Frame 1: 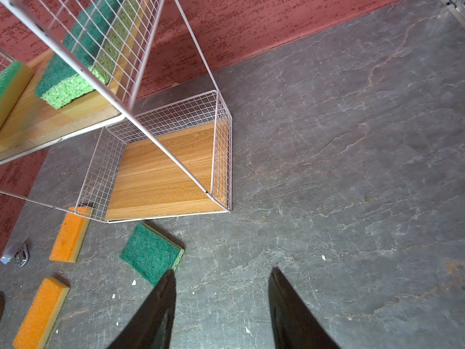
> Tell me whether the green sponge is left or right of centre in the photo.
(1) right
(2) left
2
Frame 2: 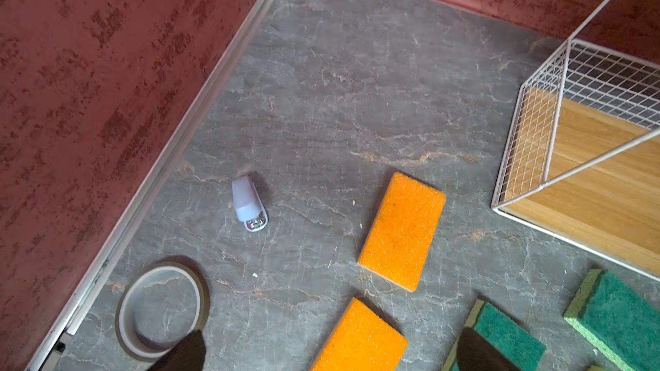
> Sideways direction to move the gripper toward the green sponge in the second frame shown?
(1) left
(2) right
2
